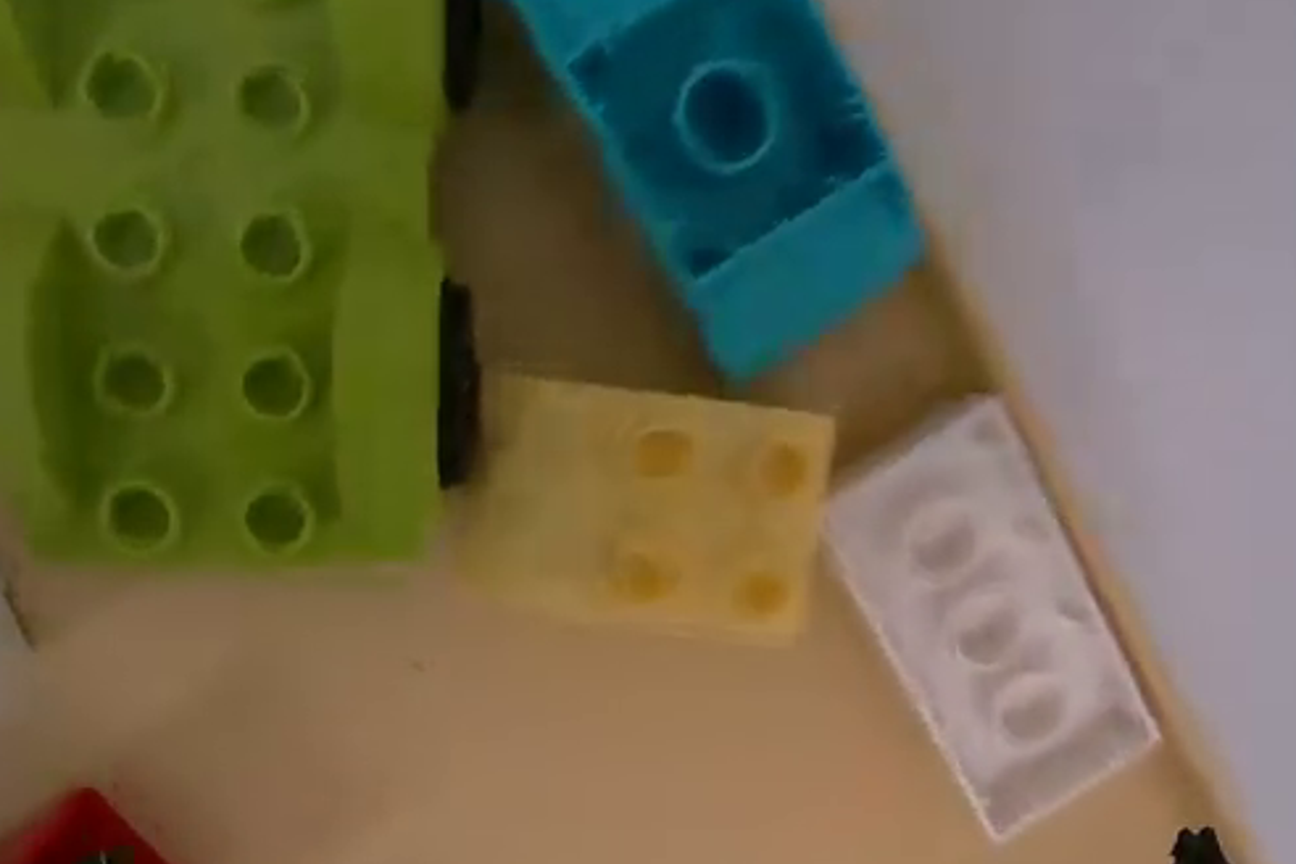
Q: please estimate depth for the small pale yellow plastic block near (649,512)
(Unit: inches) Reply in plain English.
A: The z-distance from the camera to the small pale yellow plastic block near (649,512) is 5.3in.
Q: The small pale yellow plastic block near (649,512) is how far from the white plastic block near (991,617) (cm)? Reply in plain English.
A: The segment joining the white plastic block near (991,617) and the small pale yellow plastic block near (649,512) has a length of 5.8cm.
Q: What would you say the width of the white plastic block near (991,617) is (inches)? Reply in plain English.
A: Side to side, the width of the white plastic block near (991,617) is about 1.2in.
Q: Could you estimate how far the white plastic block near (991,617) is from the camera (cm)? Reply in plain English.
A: The depth of the white plastic block near (991,617) is 15.6cm.
